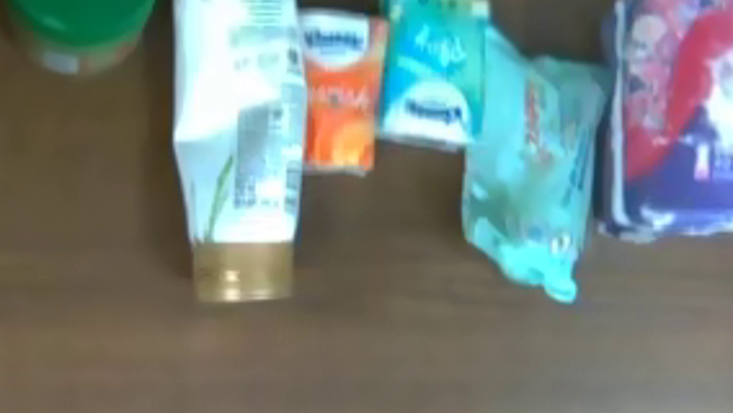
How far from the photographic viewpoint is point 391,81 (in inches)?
16.87

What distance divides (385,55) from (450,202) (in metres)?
0.088

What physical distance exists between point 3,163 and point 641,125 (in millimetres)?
315

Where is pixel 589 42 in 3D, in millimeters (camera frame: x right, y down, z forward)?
(118, -88, 501)

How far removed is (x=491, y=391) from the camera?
1.533ft

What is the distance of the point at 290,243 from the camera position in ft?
1.288

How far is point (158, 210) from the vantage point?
0.411m

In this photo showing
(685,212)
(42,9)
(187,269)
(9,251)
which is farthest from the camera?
(685,212)

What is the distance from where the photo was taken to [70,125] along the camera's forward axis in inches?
15.71

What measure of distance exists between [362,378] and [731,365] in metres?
0.223

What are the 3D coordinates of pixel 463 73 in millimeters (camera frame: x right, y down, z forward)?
(45, -64, 439)

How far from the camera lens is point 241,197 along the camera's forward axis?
14.97 inches

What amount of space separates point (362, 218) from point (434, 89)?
0.241 feet

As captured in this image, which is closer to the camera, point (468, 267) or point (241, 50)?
point (241, 50)

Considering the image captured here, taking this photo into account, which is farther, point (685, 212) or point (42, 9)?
point (685, 212)

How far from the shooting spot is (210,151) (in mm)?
386

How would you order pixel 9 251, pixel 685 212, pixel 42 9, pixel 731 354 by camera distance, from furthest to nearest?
pixel 731 354, pixel 685 212, pixel 9 251, pixel 42 9

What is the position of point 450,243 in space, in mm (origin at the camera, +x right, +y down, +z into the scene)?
(42, 21, 465)

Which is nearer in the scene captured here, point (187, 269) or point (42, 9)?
point (42, 9)

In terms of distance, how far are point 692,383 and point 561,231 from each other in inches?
5.69

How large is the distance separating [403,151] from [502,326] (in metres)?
0.109

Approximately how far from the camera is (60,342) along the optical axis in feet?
1.276

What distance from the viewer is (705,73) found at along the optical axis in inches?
17.77
